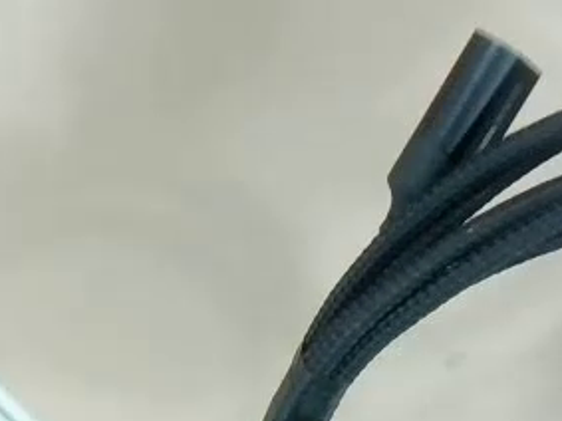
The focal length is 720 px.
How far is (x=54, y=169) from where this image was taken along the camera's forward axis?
0.947 ft

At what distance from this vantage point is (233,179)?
0.295 m

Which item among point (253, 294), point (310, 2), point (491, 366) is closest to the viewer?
point (310, 2)

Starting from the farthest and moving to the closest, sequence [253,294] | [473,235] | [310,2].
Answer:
[253,294] → [310,2] → [473,235]

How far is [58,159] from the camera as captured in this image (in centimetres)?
28.7

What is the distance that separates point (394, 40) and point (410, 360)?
149 millimetres

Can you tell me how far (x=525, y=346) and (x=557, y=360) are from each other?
2.2cm

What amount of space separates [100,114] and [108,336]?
0.102m

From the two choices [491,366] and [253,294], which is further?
[491,366]

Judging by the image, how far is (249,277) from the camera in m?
0.311

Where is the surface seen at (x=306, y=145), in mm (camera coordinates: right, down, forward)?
(10, -26, 291)

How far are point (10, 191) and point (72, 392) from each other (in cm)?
10.3

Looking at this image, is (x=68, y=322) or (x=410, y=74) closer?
(x=410, y=74)

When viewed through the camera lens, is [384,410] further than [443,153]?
Yes

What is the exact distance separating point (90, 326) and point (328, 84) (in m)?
0.149

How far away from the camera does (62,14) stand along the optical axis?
0.266m

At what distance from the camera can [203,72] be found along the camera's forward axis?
278 millimetres

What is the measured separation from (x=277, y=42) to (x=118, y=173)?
3.25 inches

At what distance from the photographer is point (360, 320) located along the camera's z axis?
4.87 inches

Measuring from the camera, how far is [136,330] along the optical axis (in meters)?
0.319

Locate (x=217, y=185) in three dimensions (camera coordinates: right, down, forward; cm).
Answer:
(-2.6, -1.0, 29.5)

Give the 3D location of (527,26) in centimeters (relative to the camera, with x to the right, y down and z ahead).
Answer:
(9.8, -7.6, 27.6)

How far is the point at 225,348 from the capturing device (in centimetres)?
32.5
